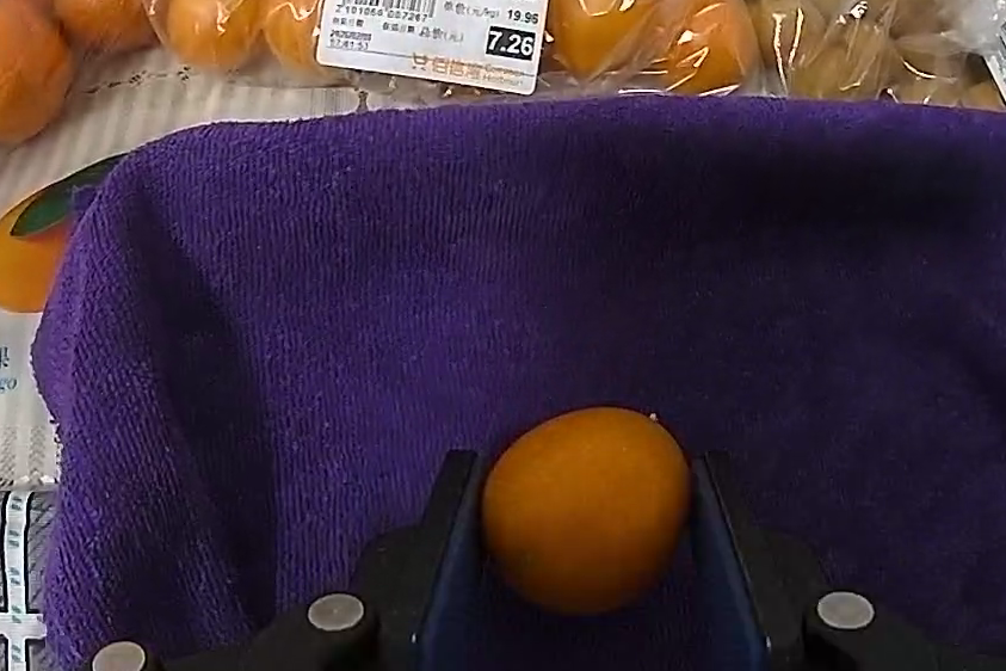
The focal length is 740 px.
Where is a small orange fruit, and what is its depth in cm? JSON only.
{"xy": [582, 505], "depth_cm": 10.6}
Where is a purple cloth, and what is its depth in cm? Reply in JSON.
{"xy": [927, 322], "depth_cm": 16.7}
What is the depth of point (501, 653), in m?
0.12
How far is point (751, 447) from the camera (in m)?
0.14
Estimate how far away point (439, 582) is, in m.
0.09
